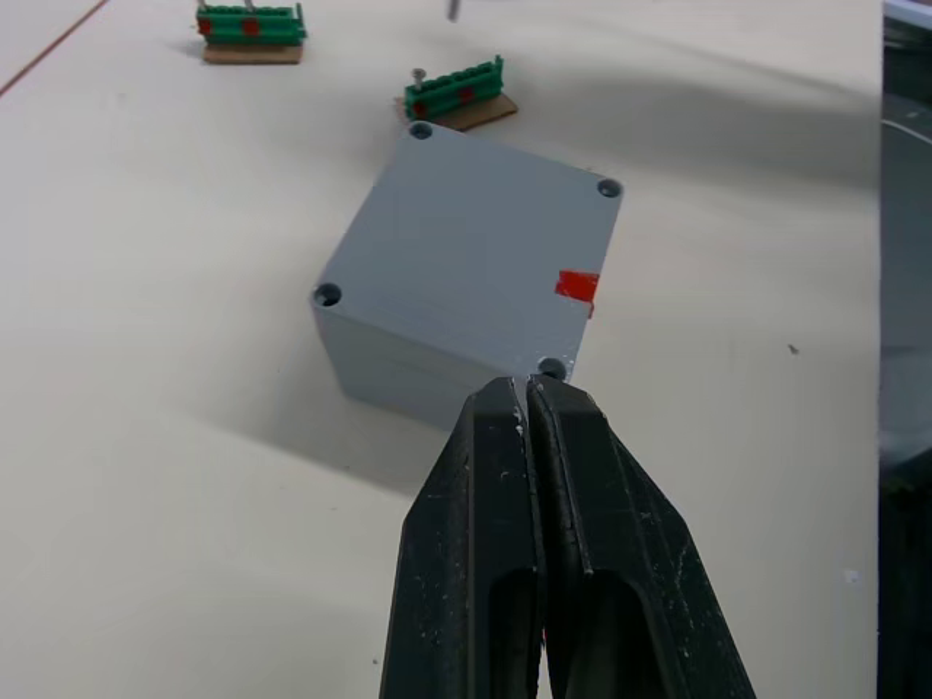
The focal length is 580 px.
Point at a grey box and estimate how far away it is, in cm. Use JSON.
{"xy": [434, 302], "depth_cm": 14.8}
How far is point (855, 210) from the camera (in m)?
0.258
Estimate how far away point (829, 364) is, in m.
0.217
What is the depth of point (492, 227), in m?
0.162
